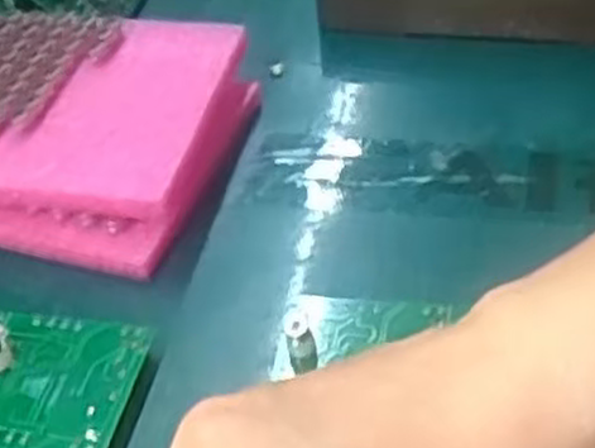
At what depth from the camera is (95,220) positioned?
36.4 cm

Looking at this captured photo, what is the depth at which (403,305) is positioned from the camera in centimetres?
32.9

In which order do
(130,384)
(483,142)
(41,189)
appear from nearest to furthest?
(130,384), (41,189), (483,142)

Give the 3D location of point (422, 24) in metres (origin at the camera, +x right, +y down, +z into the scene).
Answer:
(0.059, -0.093, 0.452)

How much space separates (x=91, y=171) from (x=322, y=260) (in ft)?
0.304

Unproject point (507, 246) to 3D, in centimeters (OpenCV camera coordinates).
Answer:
(7.7, 0.8, 35.2)

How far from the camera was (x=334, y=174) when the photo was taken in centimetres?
39.5

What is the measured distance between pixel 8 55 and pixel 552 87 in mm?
235

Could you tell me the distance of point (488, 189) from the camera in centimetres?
37.9

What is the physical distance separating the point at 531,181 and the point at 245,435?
0.216 m

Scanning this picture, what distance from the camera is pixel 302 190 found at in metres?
0.387

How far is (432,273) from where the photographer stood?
1.129 feet

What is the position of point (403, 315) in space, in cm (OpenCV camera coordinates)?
(3.6, 3.1, 32.7)

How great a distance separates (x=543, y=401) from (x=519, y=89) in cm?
23.5

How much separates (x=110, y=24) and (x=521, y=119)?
7.11 inches

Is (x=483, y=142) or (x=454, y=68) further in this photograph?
(x=454, y=68)

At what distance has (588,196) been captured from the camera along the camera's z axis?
36.8 centimetres

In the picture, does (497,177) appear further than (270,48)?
No

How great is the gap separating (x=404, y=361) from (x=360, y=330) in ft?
0.333

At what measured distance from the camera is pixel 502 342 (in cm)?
22.5

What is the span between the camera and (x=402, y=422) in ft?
0.669

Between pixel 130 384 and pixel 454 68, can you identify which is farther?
pixel 454 68

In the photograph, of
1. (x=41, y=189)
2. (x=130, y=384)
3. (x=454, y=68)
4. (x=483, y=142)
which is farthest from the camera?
(x=454, y=68)
